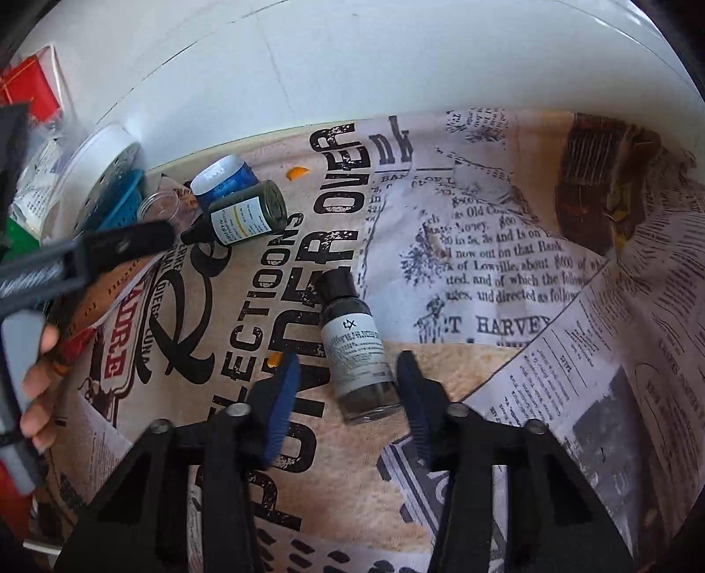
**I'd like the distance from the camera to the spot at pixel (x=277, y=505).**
100 millimetres.

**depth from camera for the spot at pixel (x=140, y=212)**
204 millimetres.

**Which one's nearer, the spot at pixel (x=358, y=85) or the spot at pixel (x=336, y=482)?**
The spot at pixel (x=336, y=482).

